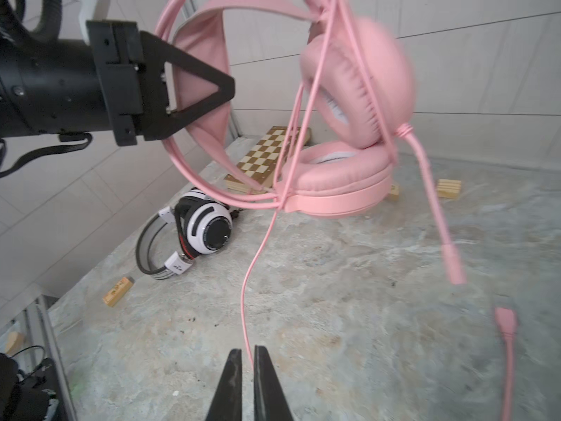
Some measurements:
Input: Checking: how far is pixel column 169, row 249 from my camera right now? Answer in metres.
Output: Estimated at 0.519 m.
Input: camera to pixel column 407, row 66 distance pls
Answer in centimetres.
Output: Somewhere near 17.3 cm.
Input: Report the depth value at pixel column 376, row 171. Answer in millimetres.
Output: Its depth is about 201 mm.
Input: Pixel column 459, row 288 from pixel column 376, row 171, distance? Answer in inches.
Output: Roughly 9.7 in in a straight line.
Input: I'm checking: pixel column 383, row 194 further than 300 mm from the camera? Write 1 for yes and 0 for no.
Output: 0
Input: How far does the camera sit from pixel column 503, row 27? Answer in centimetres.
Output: It's roughly 39.5 cm from the lens.
